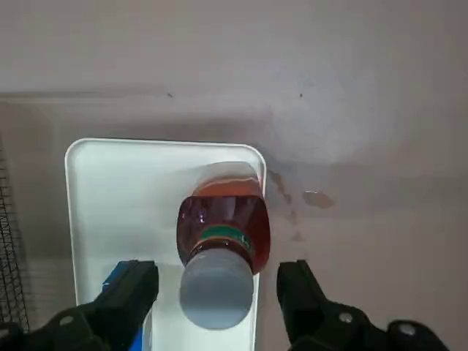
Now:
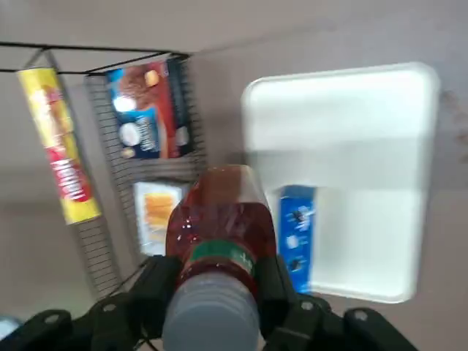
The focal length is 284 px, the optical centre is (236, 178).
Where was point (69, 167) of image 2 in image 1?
out of view
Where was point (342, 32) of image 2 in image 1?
[180, 100]
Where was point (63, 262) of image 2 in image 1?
out of view
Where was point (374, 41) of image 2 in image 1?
[212, 114]
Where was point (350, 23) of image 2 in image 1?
[188, 92]
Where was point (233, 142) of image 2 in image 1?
[53, 210]
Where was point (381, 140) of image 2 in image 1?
hidden
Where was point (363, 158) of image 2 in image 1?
hidden
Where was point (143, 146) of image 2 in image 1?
out of view
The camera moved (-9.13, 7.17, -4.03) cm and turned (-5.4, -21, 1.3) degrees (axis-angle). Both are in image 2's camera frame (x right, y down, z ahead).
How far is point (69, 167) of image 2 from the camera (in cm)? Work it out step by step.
Same point in image 1: out of view, so can't triangulate
Depth ≈ 36.9 cm
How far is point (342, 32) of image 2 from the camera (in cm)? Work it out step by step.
Same point in image 1: (180, 100)
Lens distortion: small
Without the rotation = (180, 100) rotated by (5.4, 21, -1.3) degrees = (283, 71)
Disparity in x = 283 − 342 = -59 px
Pixels from centre = 283 − 236 = 47 px
Depth = (focal length × move right − pixels from centre × move ahead) ÷ disparity = (284 × (-9.13) − 47 × (-4.03)) ÷ (-59) = (-2592.92 − (-189.41)) ÷ (-59) = -2403.51 ÷ (-59) = 40.7 cm
